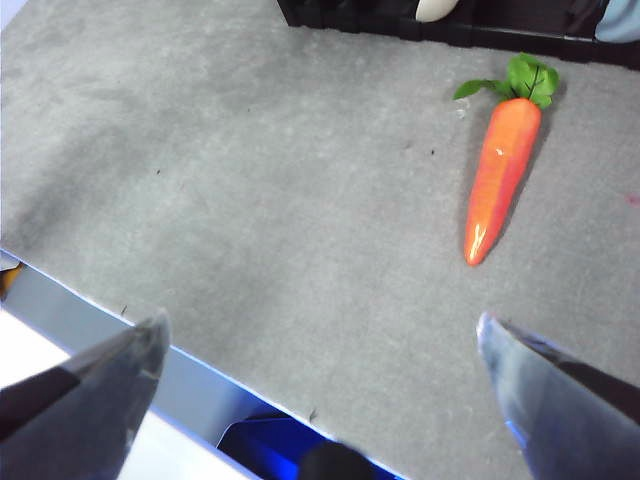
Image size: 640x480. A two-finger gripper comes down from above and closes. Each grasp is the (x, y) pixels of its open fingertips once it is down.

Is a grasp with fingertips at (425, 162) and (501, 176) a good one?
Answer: No

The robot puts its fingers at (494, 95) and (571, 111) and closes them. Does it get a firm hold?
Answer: No

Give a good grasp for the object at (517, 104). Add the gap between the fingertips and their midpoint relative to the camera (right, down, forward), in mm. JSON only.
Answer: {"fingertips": [[462, 181], [528, 197]], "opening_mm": 53, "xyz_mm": [136, -41, 370]}

